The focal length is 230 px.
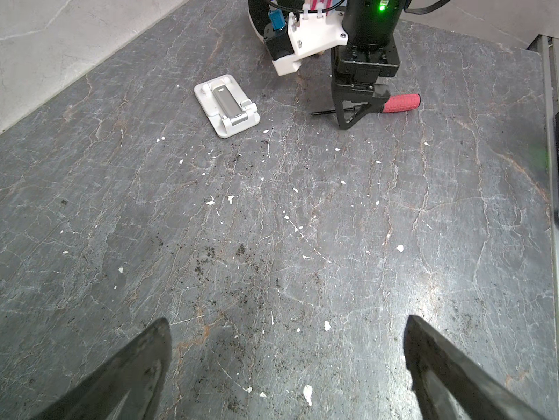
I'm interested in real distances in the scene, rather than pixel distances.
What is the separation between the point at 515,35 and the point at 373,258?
55.3 centimetres

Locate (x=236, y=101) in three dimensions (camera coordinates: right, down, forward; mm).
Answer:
(-62, -146, 334)

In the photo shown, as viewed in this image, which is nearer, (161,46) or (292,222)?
(292,222)

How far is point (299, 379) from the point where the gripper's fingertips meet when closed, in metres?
0.146

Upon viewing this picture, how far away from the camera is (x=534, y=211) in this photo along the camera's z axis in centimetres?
26.8

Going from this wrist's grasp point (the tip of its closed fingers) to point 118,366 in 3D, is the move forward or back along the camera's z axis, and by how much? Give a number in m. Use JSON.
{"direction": "back", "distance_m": 0.024}

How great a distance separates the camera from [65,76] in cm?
41.5

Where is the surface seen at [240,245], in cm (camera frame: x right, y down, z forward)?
(-4.3, 3.6, 26.5)

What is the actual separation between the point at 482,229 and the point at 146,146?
437 millimetres

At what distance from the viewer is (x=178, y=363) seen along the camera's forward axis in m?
0.219

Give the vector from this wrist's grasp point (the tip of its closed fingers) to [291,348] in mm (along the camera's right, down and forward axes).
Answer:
(9, 71, 124)

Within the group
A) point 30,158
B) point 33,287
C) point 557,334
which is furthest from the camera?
point 30,158

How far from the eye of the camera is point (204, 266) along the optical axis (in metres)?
0.256

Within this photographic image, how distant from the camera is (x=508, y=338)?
8.48 inches

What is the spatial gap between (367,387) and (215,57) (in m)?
0.494

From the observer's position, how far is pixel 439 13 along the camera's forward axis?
459 mm

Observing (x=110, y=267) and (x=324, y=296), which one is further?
(x=110, y=267)

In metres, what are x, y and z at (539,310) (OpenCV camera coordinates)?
(0.255, 0.092, 0.224)

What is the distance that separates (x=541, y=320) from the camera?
0.220m

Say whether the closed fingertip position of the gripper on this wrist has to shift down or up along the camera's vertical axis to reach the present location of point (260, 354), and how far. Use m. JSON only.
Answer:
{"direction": "down", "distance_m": 0.075}

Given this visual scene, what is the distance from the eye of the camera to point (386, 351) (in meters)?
0.215

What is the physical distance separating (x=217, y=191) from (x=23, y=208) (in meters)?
0.232

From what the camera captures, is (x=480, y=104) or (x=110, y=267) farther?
(x=480, y=104)

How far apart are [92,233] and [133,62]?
0.314 m

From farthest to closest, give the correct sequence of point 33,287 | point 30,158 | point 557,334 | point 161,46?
point 161,46 > point 30,158 > point 33,287 > point 557,334

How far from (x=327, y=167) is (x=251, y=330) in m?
0.199

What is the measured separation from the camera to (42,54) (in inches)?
15.05
